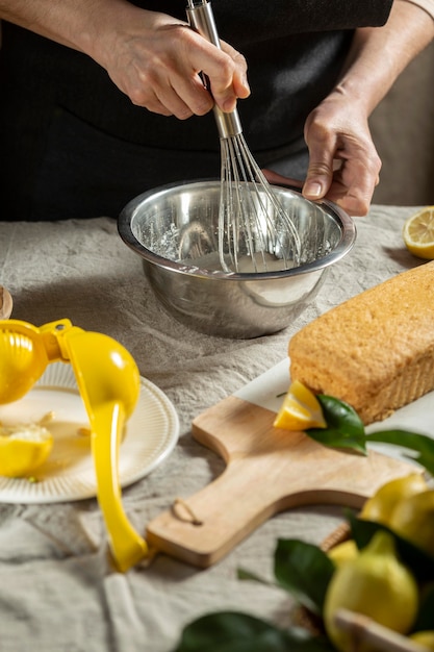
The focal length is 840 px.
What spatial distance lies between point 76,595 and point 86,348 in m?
0.25

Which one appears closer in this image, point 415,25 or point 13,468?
point 13,468

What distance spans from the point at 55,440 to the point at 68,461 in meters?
0.04

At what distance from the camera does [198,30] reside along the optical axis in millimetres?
1029

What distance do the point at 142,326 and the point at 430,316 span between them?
37 cm

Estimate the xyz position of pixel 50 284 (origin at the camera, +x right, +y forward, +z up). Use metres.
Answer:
(-0.24, 1.20, 0.06)

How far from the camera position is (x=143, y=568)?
708 millimetres

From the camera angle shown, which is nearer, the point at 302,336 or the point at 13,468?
the point at 13,468

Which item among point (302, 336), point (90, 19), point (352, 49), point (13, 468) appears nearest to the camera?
point (13, 468)

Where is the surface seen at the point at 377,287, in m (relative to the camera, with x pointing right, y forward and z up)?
(0.20, 1.05, 0.05)

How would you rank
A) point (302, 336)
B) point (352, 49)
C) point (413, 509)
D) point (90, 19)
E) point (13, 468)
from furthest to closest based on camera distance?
point (352, 49), point (90, 19), point (302, 336), point (13, 468), point (413, 509)

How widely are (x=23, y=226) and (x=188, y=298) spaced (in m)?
0.46

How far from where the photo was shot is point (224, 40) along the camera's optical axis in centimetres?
127

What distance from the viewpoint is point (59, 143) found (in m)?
1.38

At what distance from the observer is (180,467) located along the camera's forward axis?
32.9 inches

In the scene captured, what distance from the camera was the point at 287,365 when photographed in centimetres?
101

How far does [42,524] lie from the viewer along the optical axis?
2.47 feet

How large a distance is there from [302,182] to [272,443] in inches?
18.9

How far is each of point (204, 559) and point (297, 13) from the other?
882 mm

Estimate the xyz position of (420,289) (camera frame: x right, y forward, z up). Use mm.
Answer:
(254, 1042, 46)

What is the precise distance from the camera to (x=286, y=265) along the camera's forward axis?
1124mm

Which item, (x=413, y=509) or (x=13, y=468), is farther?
(x=13, y=468)

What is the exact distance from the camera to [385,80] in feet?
4.60
